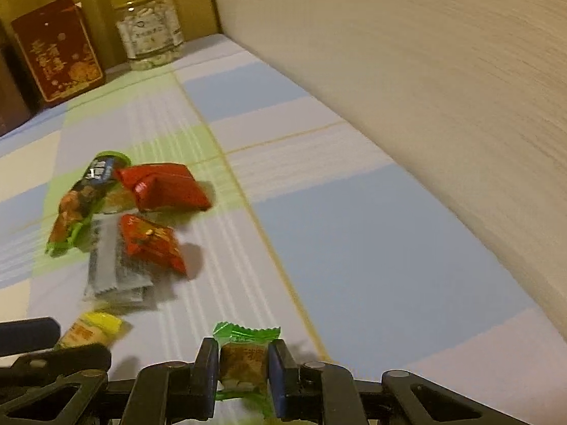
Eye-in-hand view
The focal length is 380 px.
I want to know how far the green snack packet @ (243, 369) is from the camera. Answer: About 12.9 cm.
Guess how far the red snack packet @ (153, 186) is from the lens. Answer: About 24.7 cm.
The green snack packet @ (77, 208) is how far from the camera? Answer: About 27.8 cm.
